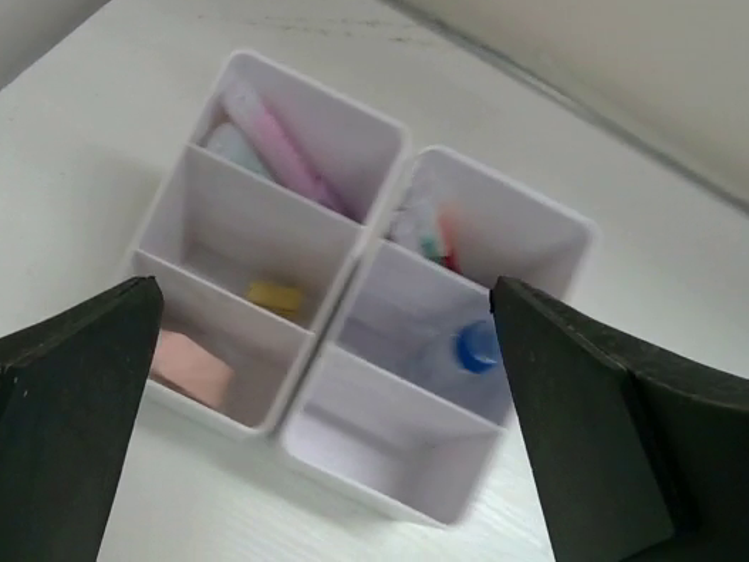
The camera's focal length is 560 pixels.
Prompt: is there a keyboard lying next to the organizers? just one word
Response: no

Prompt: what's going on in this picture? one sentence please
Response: two white organizers with three compartments each sit side by side on a pale surface, holding a few small colorful items, with dark gripper fingers at the edges.

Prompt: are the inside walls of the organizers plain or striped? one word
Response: plain

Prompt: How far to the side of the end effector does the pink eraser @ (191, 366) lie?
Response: 7.1 cm to the left

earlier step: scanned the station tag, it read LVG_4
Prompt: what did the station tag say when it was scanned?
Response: it read LVG_4

